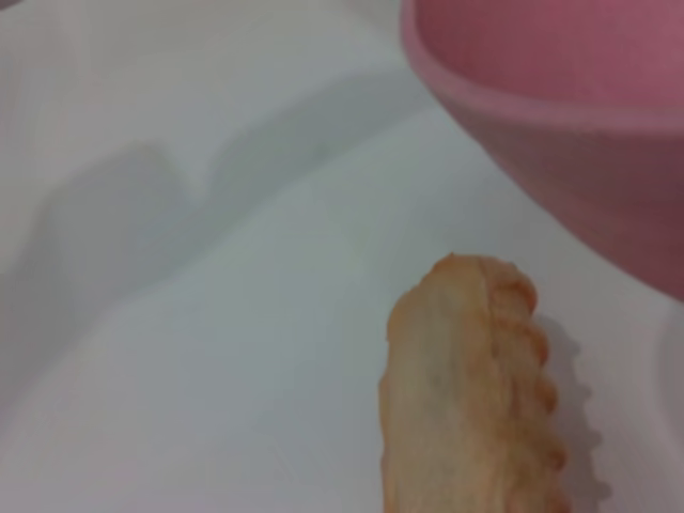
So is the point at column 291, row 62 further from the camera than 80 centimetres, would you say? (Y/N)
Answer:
N
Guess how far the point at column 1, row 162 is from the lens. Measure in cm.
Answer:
40.6 centimetres
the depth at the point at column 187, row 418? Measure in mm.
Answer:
258 millimetres
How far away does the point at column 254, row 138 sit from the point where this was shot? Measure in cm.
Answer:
36.7 centimetres
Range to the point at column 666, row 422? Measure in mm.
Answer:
217 millimetres
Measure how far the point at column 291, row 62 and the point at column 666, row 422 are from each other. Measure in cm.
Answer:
29.8 centimetres
